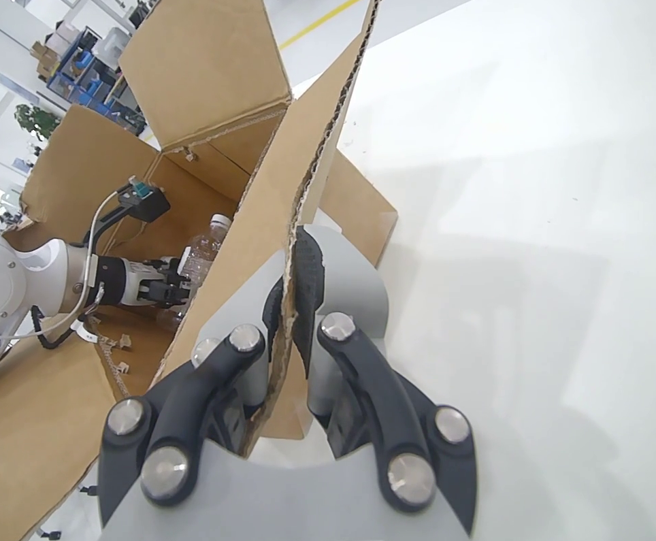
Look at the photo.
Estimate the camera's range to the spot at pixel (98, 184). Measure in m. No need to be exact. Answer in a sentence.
The camera sees the spot at pixel (98, 184) at a depth of 0.37 metres.
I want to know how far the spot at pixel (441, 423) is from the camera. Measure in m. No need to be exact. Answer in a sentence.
From the lens, the spot at pixel (441, 423) is about 0.07 metres away.
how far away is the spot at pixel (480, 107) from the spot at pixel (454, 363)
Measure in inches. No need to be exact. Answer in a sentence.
Taking depth into account, the spot at pixel (454, 363) and the spot at pixel (480, 107) are 10 inches apart.
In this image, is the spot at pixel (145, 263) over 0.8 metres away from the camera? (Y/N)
N
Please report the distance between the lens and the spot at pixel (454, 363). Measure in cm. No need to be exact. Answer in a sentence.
The z-distance from the camera to the spot at pixel (454, 363) is 24 centimetres.
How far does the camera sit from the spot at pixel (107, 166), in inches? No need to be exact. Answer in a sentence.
The spot at pixel (107, 166) is at a depth of 15 inches.
